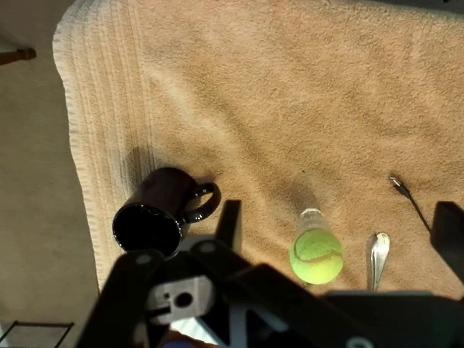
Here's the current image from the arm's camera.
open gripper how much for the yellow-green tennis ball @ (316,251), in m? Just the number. 0.061
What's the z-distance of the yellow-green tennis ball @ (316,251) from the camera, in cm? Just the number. 39.8
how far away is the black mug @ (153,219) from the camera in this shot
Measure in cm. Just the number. 45.2
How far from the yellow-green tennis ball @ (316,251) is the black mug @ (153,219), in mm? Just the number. 210
